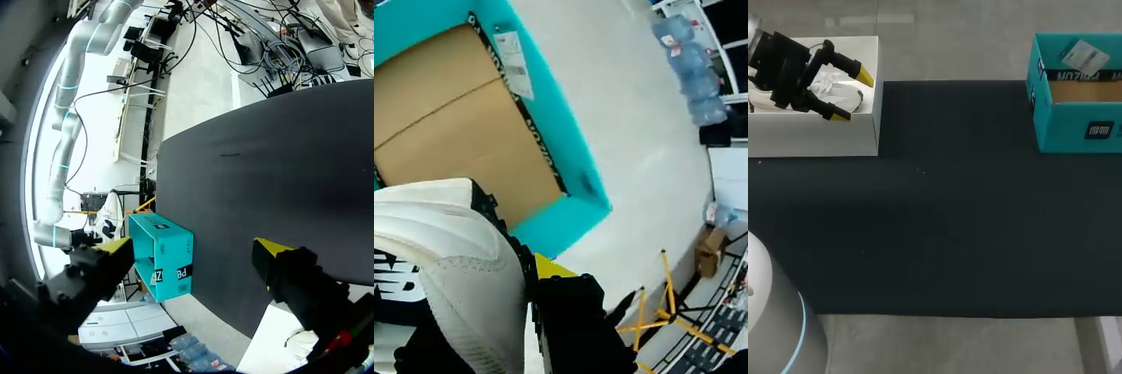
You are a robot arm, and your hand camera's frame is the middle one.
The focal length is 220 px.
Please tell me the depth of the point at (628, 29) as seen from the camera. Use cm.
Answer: 150.4 cm
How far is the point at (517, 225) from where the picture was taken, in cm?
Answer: 39.5 cm
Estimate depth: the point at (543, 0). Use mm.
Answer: 1128 mm
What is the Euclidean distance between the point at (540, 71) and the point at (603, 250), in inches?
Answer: 58.6 in
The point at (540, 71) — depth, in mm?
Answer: 251 mm
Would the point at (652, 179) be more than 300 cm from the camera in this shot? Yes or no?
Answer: No
